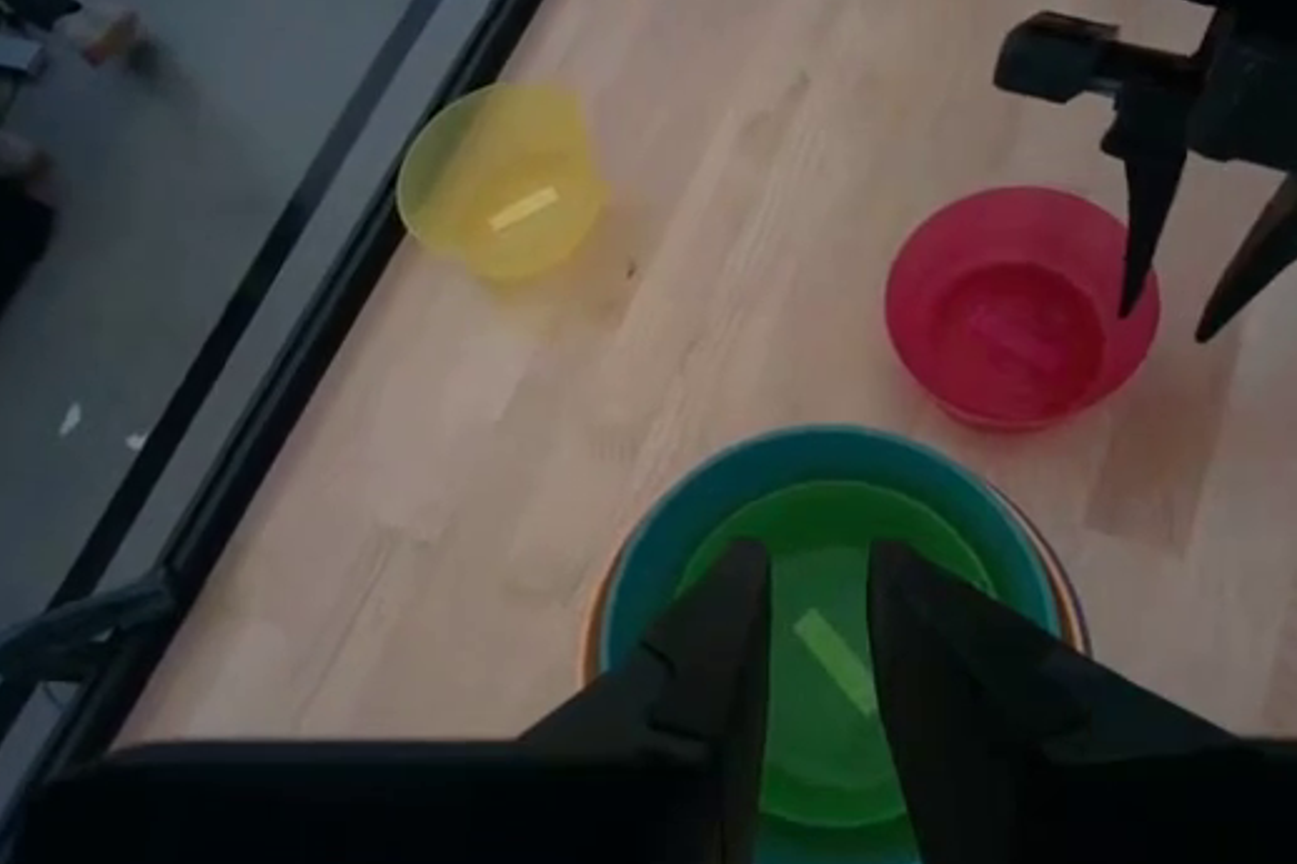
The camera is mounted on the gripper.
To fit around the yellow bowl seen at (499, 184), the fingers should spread 0.116 meters.
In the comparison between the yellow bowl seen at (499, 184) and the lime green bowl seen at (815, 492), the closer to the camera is the lime green bowl.
